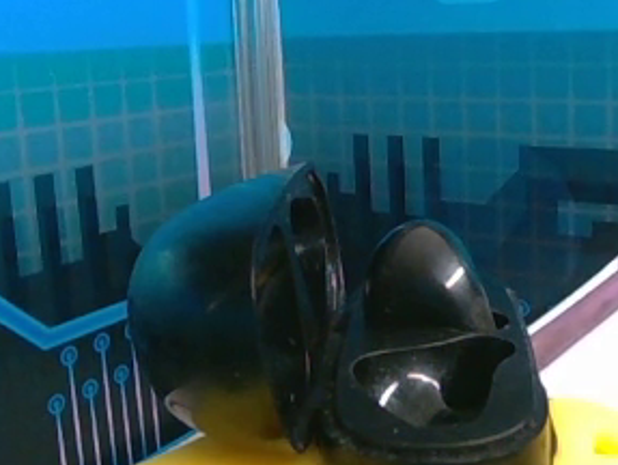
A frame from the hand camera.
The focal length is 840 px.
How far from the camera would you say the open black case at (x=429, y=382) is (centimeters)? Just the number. 8.2
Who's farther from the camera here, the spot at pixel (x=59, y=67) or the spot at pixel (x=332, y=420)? spot at pixel (x=59, y=67)
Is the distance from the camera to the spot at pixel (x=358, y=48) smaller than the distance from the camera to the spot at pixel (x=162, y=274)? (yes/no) No
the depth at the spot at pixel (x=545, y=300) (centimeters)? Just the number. 82.1
